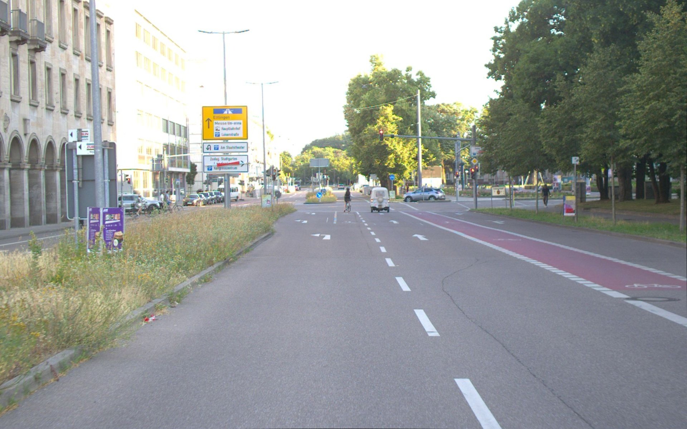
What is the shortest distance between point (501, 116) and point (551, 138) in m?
11.8

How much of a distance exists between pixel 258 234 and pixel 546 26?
153 ft

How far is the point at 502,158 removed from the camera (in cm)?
7828

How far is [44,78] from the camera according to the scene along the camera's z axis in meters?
65.7

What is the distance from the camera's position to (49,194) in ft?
219

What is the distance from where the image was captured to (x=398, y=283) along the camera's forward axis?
2071 centimetres

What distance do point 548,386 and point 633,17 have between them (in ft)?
142

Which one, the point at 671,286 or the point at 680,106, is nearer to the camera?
the point at 671,286

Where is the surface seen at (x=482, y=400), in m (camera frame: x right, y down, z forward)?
(1.06, 1.43, 9.22)

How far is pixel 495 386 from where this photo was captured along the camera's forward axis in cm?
997

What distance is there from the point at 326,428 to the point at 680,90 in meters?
33.1

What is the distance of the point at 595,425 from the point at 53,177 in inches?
2399

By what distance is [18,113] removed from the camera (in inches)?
2360

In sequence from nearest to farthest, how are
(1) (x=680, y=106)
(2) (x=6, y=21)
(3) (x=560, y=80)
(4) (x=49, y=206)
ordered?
(1) (x=680, y=106) → (2) (x=6, y=21) → (4) (x=49, y=206) → (3) (x=560, y=80)

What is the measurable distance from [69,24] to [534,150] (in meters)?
27.7

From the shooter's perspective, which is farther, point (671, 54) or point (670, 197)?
point (670, 197)

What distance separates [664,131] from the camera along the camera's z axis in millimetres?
38560

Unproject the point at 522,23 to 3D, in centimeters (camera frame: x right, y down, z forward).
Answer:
(1163, -1191, 7863)

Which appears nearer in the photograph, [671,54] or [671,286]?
[671,286]

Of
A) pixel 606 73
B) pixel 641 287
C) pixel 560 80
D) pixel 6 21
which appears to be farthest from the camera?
pixel 560 80

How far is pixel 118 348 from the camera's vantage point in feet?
36.8

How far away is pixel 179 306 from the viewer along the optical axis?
53.8 feet

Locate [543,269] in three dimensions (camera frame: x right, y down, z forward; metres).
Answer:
(4.07, 1.19, 24.72)
